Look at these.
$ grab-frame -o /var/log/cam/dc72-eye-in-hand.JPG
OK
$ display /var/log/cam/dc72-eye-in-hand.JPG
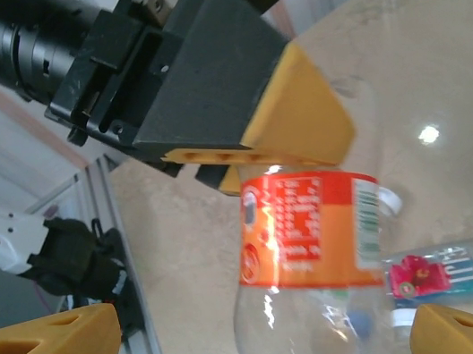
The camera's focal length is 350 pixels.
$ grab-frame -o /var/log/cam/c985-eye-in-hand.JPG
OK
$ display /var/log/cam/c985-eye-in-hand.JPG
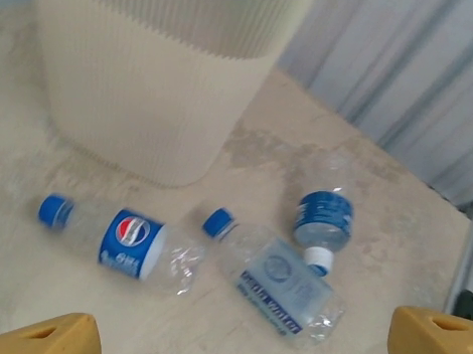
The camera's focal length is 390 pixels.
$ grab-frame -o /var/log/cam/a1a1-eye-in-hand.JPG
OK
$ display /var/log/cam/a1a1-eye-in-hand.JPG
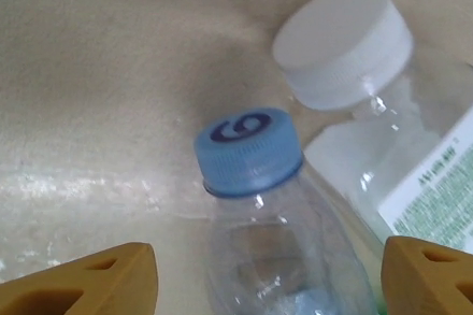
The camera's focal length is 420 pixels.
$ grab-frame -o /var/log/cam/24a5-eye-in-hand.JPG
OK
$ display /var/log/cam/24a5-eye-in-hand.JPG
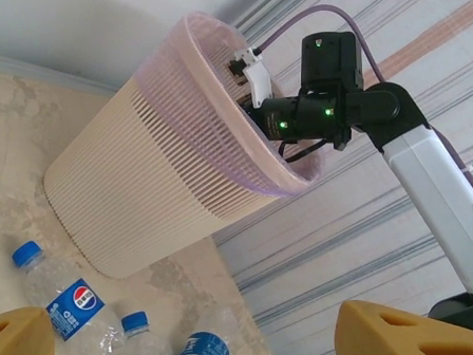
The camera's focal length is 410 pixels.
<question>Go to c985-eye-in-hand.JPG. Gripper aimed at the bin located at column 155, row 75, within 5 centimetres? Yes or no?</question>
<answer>No.</answer>
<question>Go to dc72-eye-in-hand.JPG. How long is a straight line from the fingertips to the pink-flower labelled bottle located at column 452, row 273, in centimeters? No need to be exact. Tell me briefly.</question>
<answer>The fingertips are 29 centimetres from the pink-flower labelled bottle located at column 452, row 273.</answer>
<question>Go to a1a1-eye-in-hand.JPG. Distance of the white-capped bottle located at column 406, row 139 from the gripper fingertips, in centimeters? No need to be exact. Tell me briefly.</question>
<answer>Close to 7 centimetres.</answer>
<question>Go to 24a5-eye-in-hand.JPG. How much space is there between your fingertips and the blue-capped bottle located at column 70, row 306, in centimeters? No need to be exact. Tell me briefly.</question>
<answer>That's about 38 centimetres.</answer>
